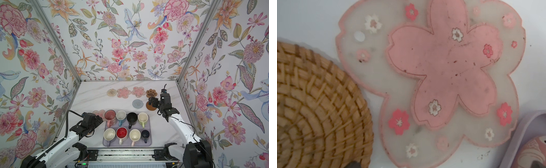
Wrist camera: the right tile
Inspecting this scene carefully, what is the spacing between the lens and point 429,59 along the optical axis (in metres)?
0.130

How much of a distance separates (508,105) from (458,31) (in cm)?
7.9

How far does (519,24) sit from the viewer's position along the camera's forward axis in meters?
0.150

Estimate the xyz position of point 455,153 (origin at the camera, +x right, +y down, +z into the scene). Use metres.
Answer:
(0.036, 0.052, 0.138)

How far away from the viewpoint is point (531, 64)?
155 millimetres

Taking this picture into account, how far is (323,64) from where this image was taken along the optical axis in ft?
0.369

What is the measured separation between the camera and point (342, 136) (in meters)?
0.116

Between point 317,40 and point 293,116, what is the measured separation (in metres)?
0.042

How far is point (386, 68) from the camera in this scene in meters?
0.124

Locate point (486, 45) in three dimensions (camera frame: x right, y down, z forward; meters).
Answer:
(0.066, -0.031, 0.142)

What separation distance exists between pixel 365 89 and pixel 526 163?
134 millimetres

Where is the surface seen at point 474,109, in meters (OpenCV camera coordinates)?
(0.054, 0.020, 0.141)

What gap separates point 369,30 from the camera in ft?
0.397

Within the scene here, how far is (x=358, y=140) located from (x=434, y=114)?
0.053 m

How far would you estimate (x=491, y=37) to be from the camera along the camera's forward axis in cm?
14.3

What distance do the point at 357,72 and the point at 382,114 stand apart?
0.100ft

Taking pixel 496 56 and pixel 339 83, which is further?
pixel 496 56

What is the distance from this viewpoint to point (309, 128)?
112mm

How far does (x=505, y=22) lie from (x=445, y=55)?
70mm

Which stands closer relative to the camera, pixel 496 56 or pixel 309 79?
pixel 309 79

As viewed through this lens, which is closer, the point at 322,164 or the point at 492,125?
the point at 322,164
